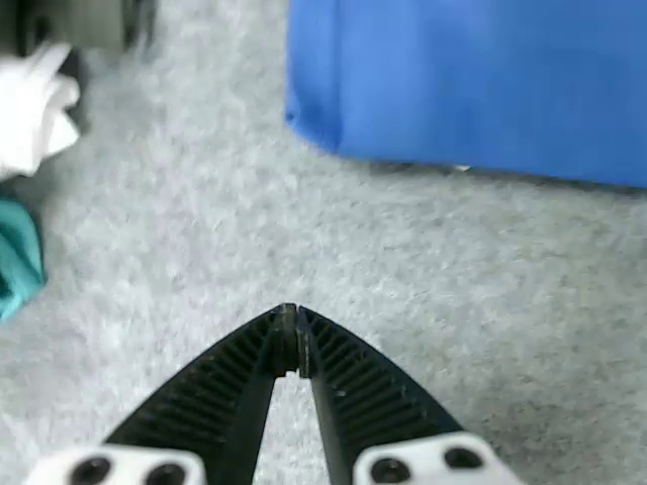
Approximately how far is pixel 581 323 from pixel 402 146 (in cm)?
11.1

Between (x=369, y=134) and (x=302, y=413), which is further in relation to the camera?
(x=302, y=413)

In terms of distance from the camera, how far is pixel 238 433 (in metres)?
0.09

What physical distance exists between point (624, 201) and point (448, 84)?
3.48 inches

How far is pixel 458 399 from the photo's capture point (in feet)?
0.67

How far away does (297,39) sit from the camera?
0.517ft

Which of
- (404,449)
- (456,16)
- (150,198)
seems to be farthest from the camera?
(150,198)

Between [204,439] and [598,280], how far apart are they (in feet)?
0.57

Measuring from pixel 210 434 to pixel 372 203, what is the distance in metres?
0.12

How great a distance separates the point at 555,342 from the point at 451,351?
44mm

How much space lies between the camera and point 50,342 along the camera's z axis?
8.07 inches

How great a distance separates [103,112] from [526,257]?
179 millimetres

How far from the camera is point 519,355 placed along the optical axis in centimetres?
19.8

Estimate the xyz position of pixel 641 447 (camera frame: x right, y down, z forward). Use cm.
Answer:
(14.8, 9.4, 20.5)

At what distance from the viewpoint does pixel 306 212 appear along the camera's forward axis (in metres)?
0.19

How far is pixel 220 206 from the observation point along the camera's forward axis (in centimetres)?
18.8

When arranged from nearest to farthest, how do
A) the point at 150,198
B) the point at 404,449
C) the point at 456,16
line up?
the point at 404,449 → the point at 456,16 → the point at 150,198

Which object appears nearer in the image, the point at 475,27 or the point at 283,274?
the point at 475,27

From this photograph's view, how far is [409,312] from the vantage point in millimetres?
195

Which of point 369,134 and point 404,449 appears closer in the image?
point 404,449

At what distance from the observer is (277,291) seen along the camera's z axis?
195 millimetres

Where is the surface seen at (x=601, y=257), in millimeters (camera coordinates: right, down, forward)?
(117, 7, 187)

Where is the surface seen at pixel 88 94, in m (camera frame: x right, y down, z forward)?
(-0.088, -0.056, 0.180)
